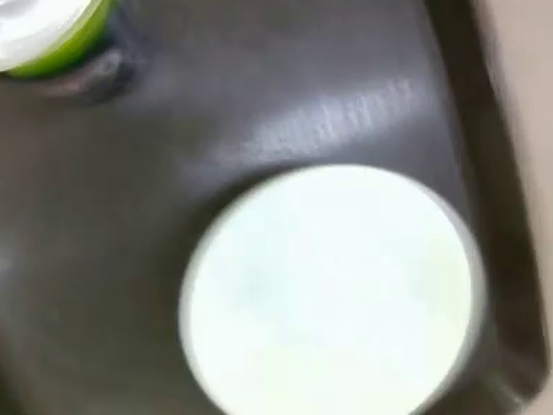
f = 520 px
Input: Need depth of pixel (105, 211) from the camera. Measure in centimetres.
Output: About 21.8 centimetres.
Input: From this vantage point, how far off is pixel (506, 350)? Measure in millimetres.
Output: Somewhere near 278 millimetres.
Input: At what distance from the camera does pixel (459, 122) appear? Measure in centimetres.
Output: Pixel (459, 122) sits about 25.4 centimetres away.
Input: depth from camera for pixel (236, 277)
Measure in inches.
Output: 8.5 inches or so.
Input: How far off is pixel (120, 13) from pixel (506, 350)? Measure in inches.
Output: I get 10.8 inches.
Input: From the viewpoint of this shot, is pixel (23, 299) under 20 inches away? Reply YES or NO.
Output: YES.
